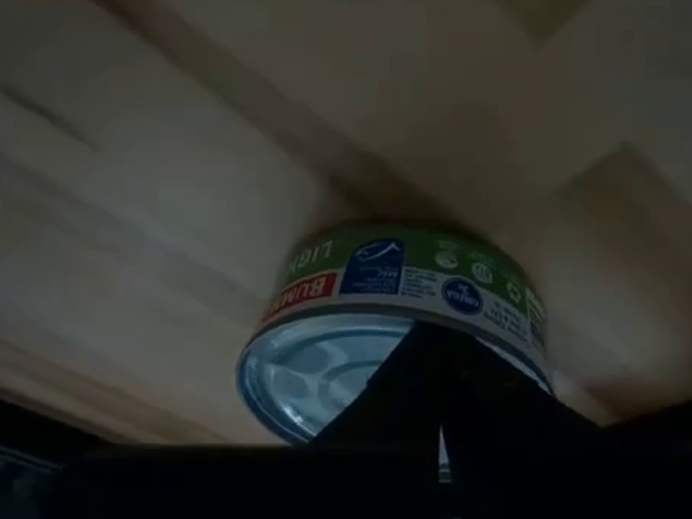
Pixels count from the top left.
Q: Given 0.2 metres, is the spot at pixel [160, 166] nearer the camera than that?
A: Yes.
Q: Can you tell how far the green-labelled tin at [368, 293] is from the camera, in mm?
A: 106 millimetres from the camera.
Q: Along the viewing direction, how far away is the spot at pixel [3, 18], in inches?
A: Close to 4.5 inches.
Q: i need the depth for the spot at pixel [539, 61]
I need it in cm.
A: Maybe 9.2 centimetres.
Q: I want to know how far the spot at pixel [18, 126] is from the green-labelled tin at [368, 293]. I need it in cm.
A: 10.0 centimetres or so.
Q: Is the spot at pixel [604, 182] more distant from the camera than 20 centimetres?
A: No.
